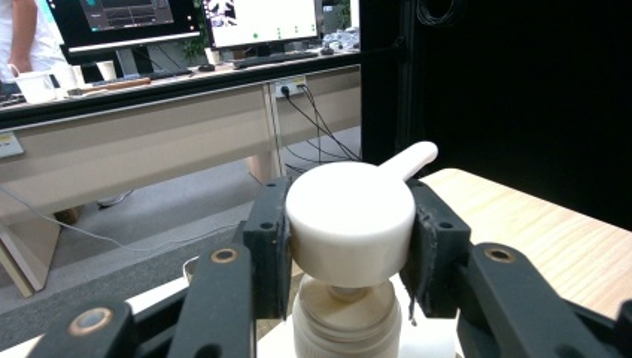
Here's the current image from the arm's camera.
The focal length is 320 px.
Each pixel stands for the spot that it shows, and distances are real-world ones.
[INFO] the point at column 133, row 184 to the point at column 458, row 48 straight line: 1.40 metres.
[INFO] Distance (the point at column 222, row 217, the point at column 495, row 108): 1.33 metres.
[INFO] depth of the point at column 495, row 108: 1.10 metres.
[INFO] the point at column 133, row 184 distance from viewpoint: 1.39 metres.
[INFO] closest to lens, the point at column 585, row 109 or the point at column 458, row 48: The point at column 585, row 109.
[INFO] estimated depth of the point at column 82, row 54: 1.40 metres.
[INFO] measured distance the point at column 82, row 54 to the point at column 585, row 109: 1.88 metres.
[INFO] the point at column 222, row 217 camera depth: 1.70 metres.
